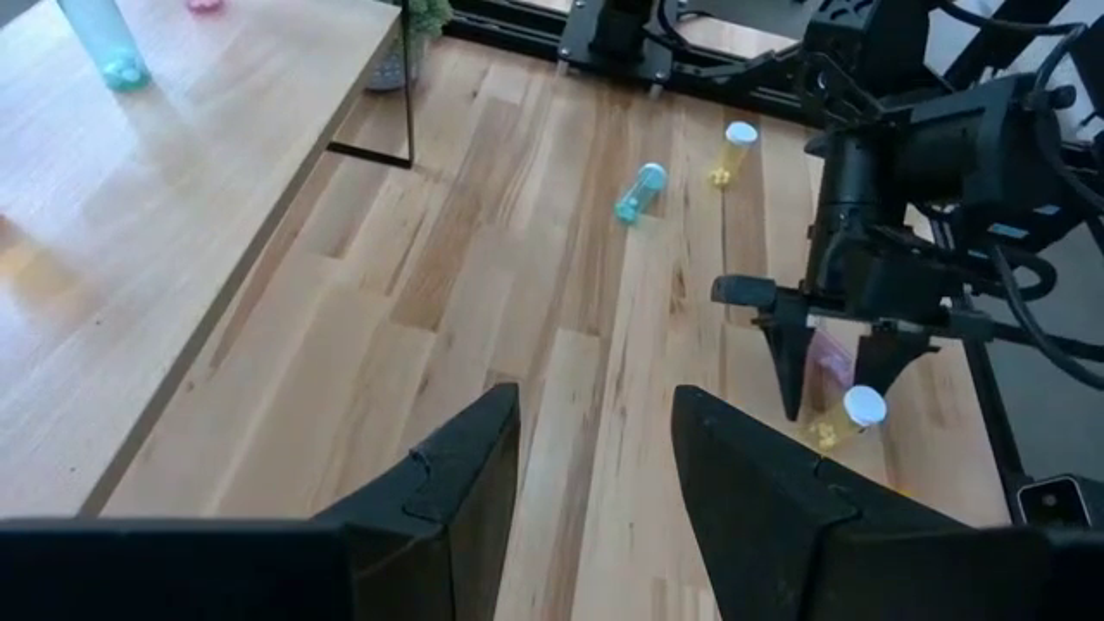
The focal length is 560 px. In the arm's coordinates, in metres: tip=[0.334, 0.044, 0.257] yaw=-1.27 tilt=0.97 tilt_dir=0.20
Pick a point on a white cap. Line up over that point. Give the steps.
White cap: pixel (865, 404)
Spot straight below the gripper: (509, 609)
Offset right in the image ≈ 0.231 m
Offset up in the image ≈ 0.121 m
Image right, in the arm's axes = (cos(yaw), sin(yaw)) = (cos(-1.27), sin(-1.27)) = (0.296, -0.955)
Image up, in the arm's axes = (-sin(yaw), cos(yaw)) = (0.955, 0.296)
Move = offset right × image right + offset up × image up = 0.231 × (0.296, -0.955) + 0.121 × (0.955, 0.296) = (0.184, -0.185) m
New position = tip + move = (0.334, 0.044) + (0.184, -0.185) = (0.518, -0.141) m
Distance to move = √(0.184² + (-0.185)²) = 0.261 m
Lined up before moving (within 0.02 m)? 0.261 ≥ 0.02, so no
